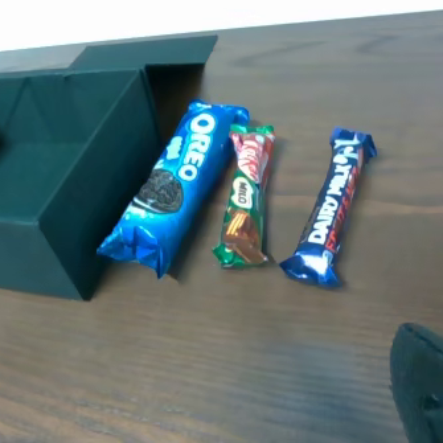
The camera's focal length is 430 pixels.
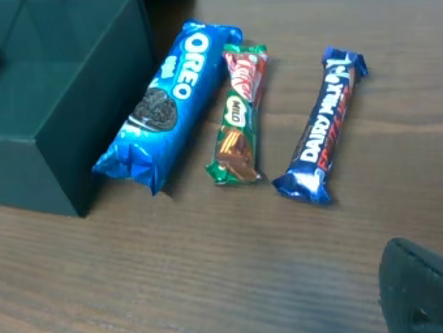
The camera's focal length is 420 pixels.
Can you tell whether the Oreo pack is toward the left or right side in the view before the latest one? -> Left.
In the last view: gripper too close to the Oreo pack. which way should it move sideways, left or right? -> Right.
